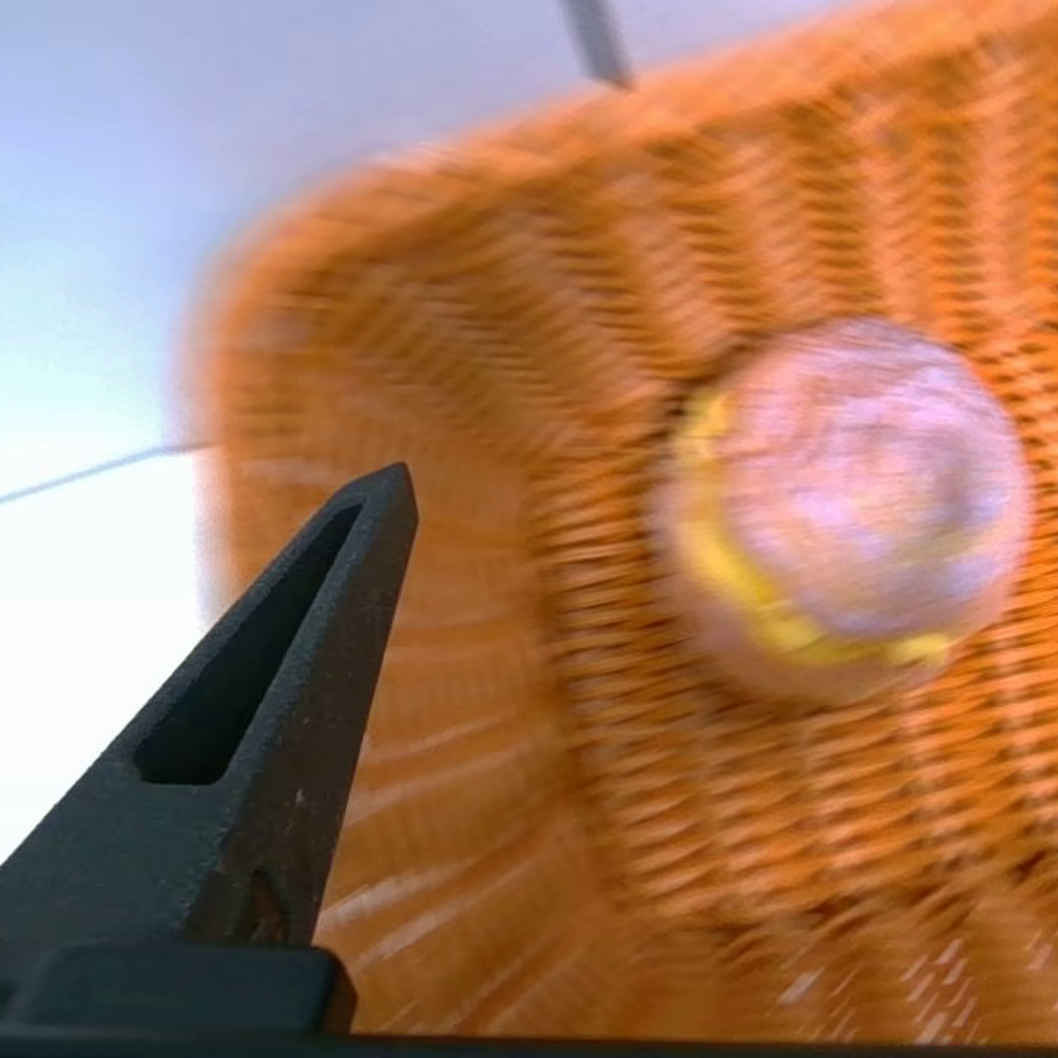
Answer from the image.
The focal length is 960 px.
Is the breadth of the tan crackled bun @ (842,501) smaller than 51 millimeters?
No.

Camera-to-tan crackled bun @ (842,501) range (mm)?
169 millimeters.

